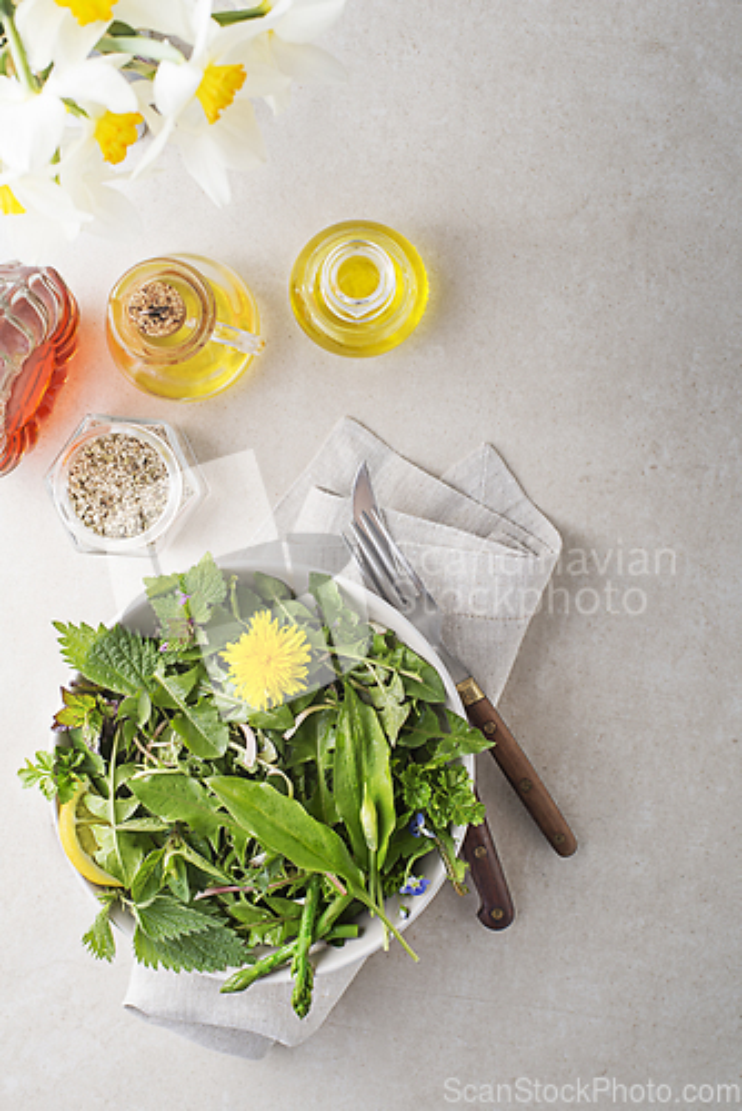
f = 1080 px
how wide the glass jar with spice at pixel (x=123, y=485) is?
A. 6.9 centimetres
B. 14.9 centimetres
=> A. 6.9 centimetres
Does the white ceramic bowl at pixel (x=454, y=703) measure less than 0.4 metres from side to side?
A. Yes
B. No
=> A. Yes
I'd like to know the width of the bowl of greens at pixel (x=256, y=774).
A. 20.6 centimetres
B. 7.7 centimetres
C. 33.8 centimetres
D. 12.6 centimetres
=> A. 20.6 centimetres
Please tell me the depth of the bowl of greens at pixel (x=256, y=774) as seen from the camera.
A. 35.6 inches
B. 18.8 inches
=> B. 18.8 inches
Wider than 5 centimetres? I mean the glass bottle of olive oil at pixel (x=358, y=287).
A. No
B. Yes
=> B. Yes
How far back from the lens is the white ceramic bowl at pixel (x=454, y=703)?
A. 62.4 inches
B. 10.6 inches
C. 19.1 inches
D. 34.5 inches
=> C. 19.1 inches
